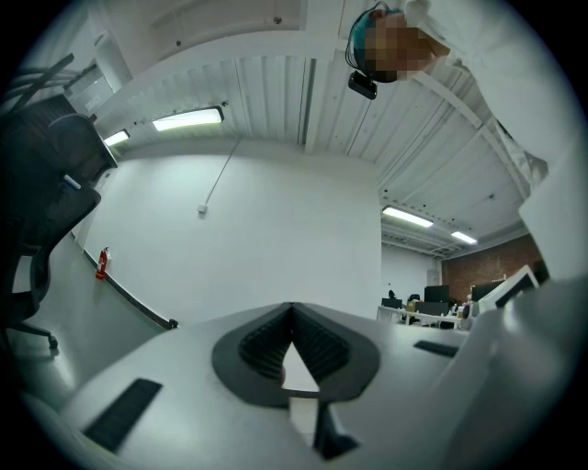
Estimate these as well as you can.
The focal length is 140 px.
3D distance between point [309, 172] and point [253, 129]: 1.00 metres
distance from camera to point [309, 172]: 1.51 metres
point [269, 120] vs point [345, 302] depth delta: 0.31 metres
depth order point [253, 129] vs point [343, 297] - farther: point [253, 129]
point [193, 128] distance to camera: 1.50 metres
point [283, 194] observed depth: 1.39 metres
